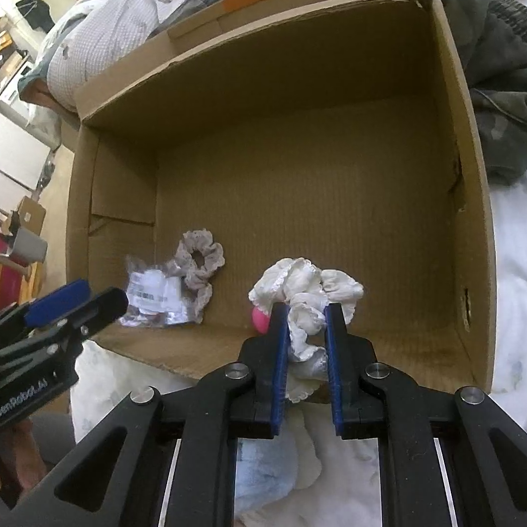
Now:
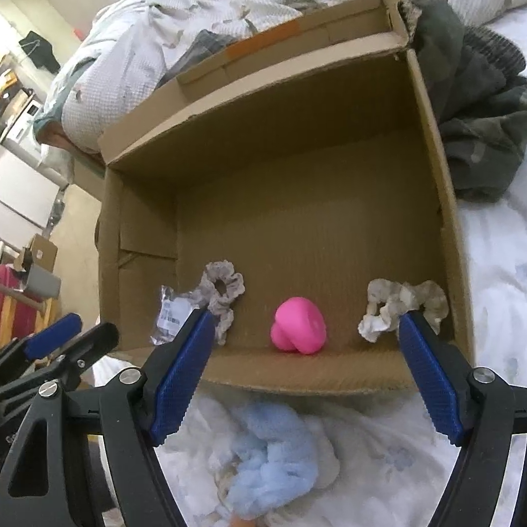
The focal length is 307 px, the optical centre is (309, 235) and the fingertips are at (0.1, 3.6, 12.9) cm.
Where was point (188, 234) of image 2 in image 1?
[168, 198]
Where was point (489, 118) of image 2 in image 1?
[513, 92]
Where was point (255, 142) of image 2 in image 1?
[245, 96]
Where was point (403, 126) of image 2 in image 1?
[415, 89]
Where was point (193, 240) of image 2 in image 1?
[173, 205]
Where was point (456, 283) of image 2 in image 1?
[475, 269]
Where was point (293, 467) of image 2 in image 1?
[269, 469]
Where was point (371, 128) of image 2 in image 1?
[378, 88]
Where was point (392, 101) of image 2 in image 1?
[405, 59]
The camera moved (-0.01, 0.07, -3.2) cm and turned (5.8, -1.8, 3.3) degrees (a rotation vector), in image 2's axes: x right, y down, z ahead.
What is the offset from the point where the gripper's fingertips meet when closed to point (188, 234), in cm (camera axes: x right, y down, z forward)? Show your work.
Same point in image 1: (168, 198)
Lens distortion: too large to triangulate
Estimated depth ≈ 32.2 cm
Right of the camera ≈ -13.4 cm
Down from the camera ≈ -0.2 cm
From the fingertips = (right, down, depth) - fingertips = (-13.4, -0.2, 32.2) - (0.1, 3.6, 12.9) = (-13.5, -3.8, 19.3) cm
Between the fingers? no
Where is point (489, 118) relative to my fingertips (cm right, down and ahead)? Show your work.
Same point in image 1: (513, 92)
Lens distortion: too large to triangulate
Estimated depth ≈ 19.7 cm
Right of the camera ≈ 14.1 cm
Down from the camera ≈ -9.2 cm
From the fingertips = (right, down, depth) - fingertips = (14.1, -9.2, 19.7) - (0.1, 3.6, 12.9) = (14.0, -12.8, 6.8) cm
Between the fingers? no
